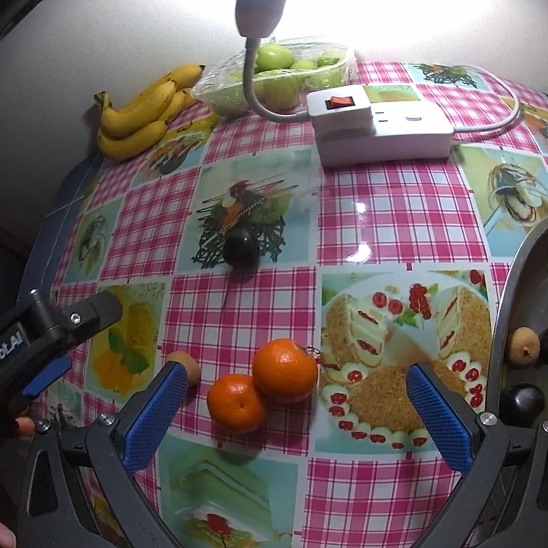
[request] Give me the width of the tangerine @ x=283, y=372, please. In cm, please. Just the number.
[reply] 3.4
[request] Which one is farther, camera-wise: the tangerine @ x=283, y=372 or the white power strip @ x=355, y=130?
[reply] white power strip
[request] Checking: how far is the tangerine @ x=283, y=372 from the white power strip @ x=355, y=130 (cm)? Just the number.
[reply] 17.1
